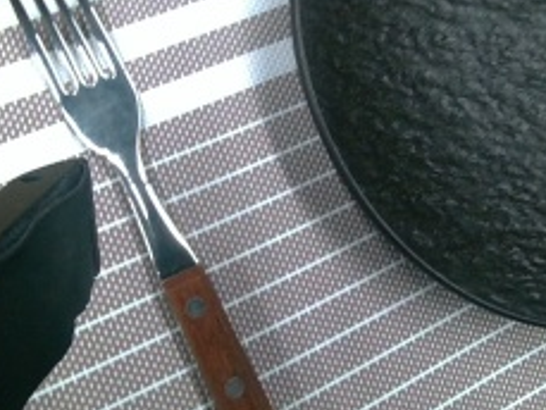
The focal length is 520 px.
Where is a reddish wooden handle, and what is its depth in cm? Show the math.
Position in the image: (230, 380)
Edges: (198, 365), (239, 346)
Size in the image = √((239 - 198)² + (365 - 346)²) = 45 px
True size ≈ 1.3 cm
Distance = focal length · true size / size in the image = 520 · 1.3 / 45 = 15.0 cm
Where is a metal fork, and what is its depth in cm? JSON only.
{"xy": [72, 46], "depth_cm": 16.6}
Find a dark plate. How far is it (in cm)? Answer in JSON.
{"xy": [540, 1], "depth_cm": 19.2}
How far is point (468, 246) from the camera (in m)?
0.168
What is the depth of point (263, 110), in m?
0.177
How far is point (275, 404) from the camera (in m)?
0.166
